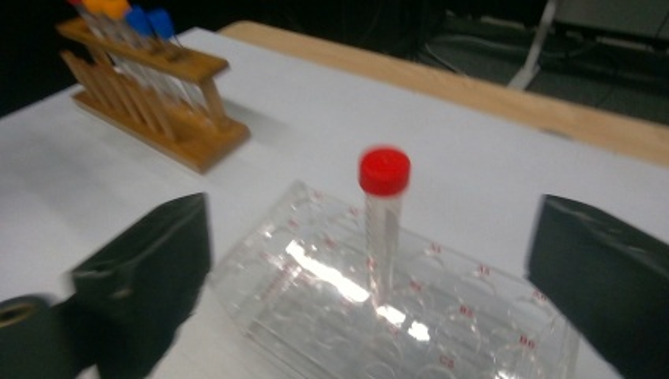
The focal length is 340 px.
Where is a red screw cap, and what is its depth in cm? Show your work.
Position in the image: (384, 161)
Edge pixels: (360, 171), (409, 171)
Size in the image = 409 - 360 = 49 px
True size ≈ 1.9 cm
Depth = focal length × true size / size in the image = 340 × 1.9 / 49 = 13.2 cm
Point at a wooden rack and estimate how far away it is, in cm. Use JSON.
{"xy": [149, 92], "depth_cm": 29.7}
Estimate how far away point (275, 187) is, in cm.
30.8
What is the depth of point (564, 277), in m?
0.076
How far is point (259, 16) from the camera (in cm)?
145.4
